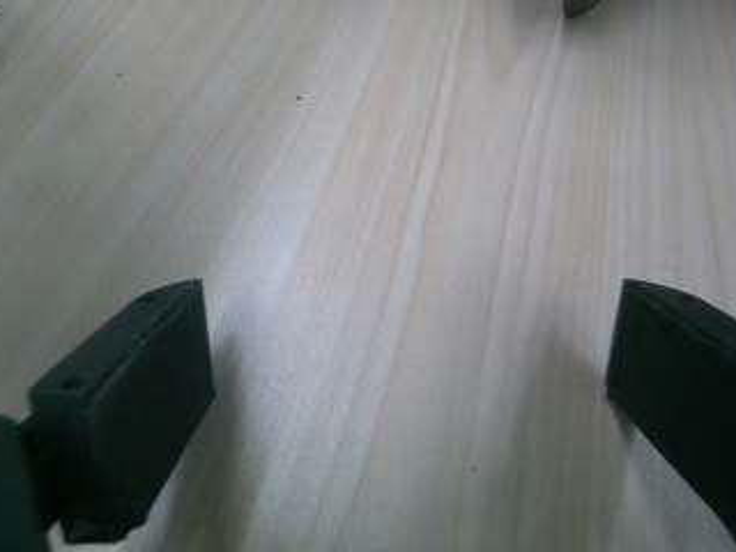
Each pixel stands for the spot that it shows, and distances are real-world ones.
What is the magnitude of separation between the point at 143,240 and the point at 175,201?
1.3cm

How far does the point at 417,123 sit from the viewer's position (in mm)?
138

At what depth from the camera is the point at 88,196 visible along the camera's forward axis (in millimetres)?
123

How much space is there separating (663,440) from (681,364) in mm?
14

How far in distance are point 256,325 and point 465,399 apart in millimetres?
47

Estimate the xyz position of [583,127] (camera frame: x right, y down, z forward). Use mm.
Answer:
(60, -41, 139)

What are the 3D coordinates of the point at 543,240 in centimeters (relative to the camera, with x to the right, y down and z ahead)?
(4.3, -0.9, 12.1)

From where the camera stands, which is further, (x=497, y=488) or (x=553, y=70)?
(x=553, y=70)

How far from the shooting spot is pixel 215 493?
0.093m

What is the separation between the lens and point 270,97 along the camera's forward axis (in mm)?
141

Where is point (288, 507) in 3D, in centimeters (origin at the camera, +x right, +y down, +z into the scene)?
(-1.5, 4.3, 9.2)

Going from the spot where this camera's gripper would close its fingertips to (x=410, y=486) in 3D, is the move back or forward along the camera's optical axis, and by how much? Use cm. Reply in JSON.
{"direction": "back", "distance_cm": 1.9}

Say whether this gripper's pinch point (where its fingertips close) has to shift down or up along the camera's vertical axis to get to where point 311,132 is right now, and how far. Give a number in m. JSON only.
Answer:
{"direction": "up", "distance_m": 0.047}

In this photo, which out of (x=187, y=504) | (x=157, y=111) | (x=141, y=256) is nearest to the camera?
(x=187, y=504)

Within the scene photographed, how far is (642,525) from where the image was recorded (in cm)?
9.3

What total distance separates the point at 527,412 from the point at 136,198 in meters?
0.104

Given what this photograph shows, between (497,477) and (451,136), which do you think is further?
(451,136)

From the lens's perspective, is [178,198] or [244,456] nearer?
[244,456]

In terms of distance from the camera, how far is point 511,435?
10.0 centimetres

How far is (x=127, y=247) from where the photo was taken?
11.7cm

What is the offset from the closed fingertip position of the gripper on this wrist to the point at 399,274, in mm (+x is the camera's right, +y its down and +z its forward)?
(-1, -8, 2)

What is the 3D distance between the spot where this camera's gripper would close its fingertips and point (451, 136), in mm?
53

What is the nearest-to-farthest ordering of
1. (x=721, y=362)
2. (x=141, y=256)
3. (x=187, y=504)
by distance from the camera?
(x=721, y=362), (x=187, y=504), (x=141, y=256)

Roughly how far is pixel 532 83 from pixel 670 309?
0.091 meters

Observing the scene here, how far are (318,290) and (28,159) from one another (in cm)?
8.6

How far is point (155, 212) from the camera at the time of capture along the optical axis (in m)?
0.122

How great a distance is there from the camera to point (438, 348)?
108 mm
